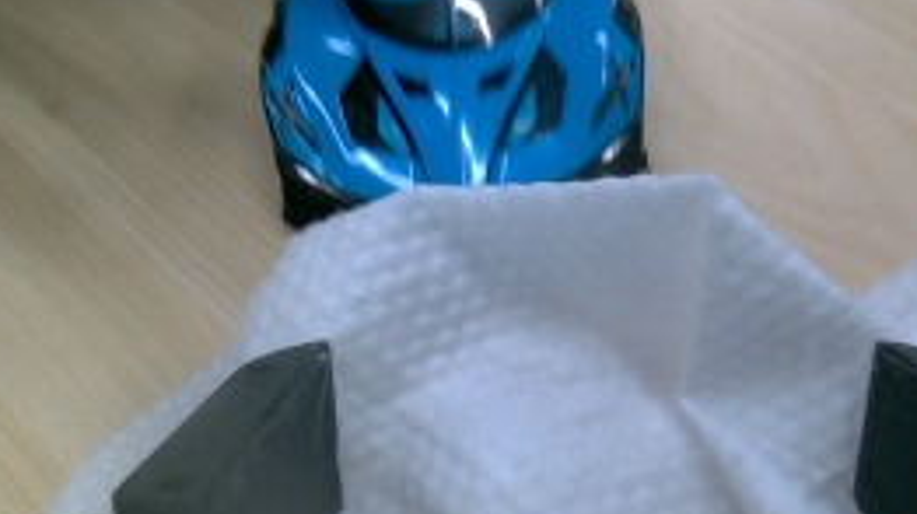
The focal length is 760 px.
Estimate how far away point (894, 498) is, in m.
0.08
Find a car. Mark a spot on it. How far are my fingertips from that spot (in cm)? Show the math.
Where the fingertips would meet: pixel (591, 386), depth ≈ 11.2 cm
Car: pixel (453, 61), depth ≈ 12.8 cm
Forward = object depth - fingertip depth = 12.8 - 11.2 = 1.6 cm
Right of the fingertips ≈ -2.2 cm
Down from the fingertips ≈ -5.4 cm
Straight-line distance = √(forward² + right² + down²) = √(1.6² + (-2.2)² + (-5.4)²) = 6.0 cm
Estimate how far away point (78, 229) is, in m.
0.14
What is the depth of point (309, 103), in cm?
12.5
